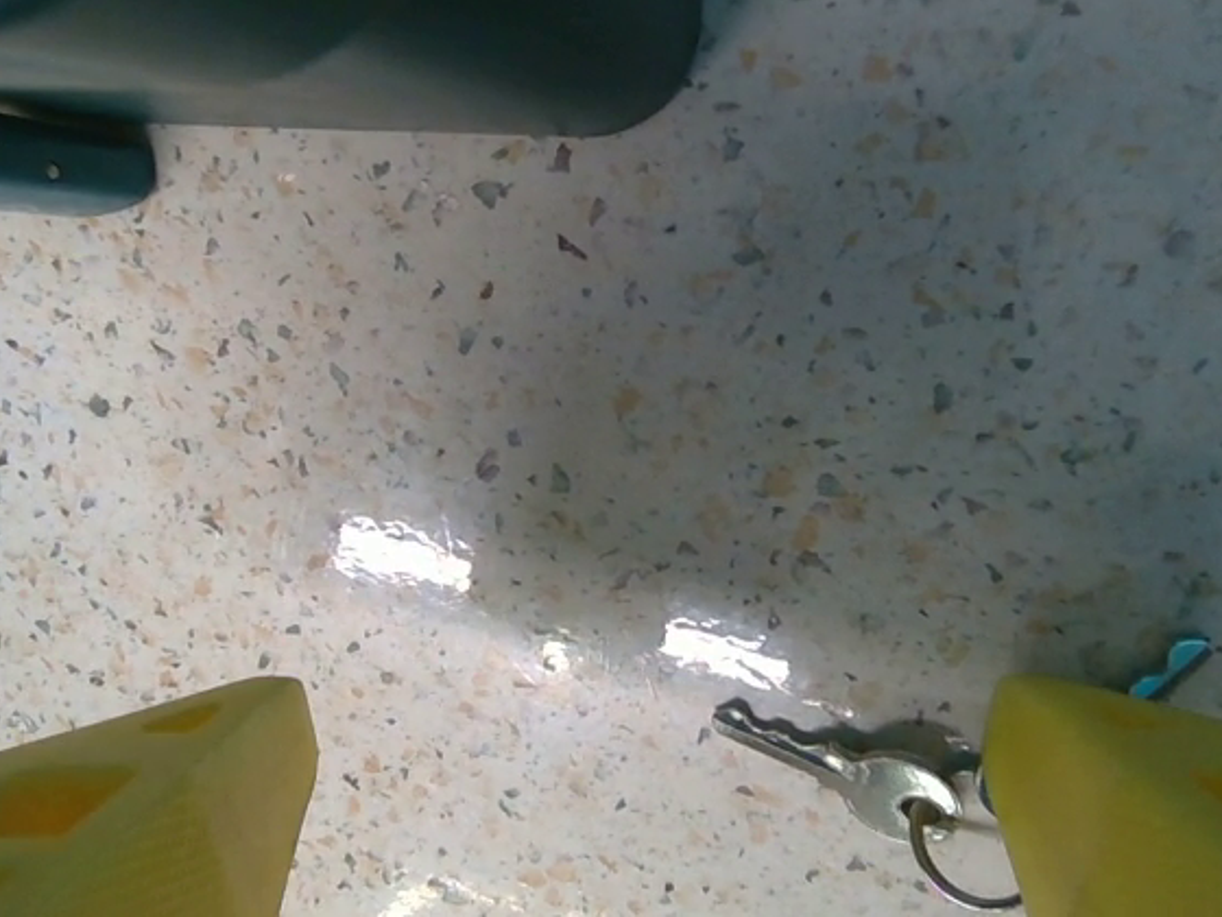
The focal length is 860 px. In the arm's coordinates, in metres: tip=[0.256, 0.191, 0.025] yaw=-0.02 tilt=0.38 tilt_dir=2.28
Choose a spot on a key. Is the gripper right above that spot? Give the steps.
Key: pixel (880, 780)
Spot straight below the gripper: (678, 652)
Error right in the image ≈ 0.025 m
Error up in the image ≈ -0.013 m
Image right, in the arm's axes = (cos(yaw), sin(yaw)) = (cos(-0.02), sin(-0.02)) = (1.000, -0.020)
Image up, in the arm's axes = (-sin(yaw), cos(yaw)) = (0.020, 1.000)
Move = error right × image right + error up × image up = 0.025 × (1.000, -0.020) + (-0.013) × (0.020, 1.000) = (0.025, -0.013) m
New position = tip + move = (0.256, 0.191) + (0.025, -0.013) = (0.281, 0.178) m
Distance to move = √(0.025² + (-0.013)²) = 0.028 m
Lined up (within 0.02 m)? 0.028 ≥ 0.02, so no
